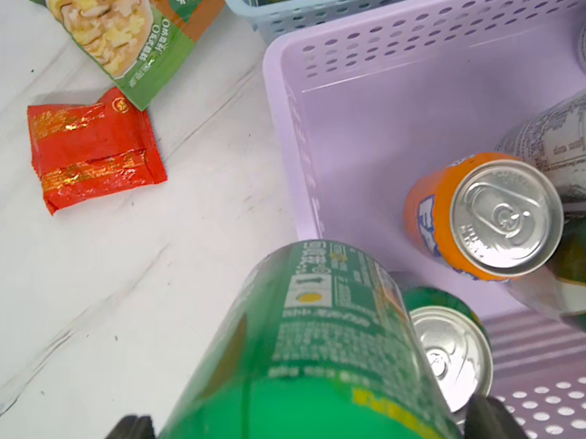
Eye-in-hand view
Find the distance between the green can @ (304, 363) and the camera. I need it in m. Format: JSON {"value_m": 0.072}
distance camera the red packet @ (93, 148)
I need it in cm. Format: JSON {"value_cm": 33.6}
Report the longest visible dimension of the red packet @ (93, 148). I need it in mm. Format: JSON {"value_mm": 94}
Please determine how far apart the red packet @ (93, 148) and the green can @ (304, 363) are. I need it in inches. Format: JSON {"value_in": 12.0}
